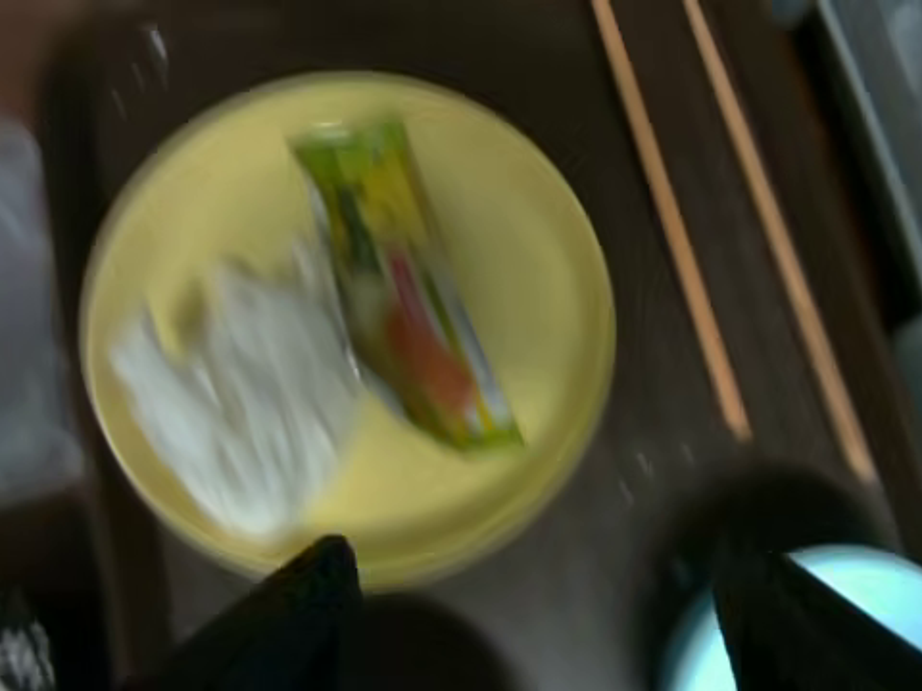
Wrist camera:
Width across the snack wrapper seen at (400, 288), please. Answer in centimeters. 4.1 cm
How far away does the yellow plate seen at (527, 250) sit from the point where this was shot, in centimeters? 24.7 cm
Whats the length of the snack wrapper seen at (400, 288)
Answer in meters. 0.132 m
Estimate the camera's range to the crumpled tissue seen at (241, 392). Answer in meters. 0.204 m
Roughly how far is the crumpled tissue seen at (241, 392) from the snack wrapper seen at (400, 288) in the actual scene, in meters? 0.064 m
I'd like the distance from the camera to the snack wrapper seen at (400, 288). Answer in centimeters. 22.8 cm
